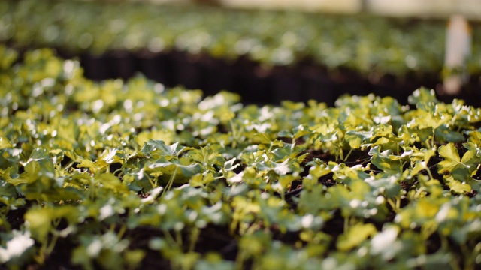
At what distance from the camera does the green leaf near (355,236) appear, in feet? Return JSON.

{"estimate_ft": 2.5}

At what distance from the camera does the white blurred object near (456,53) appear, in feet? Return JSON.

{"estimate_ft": 4.4}

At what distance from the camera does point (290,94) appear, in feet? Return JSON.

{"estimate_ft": 4.9}

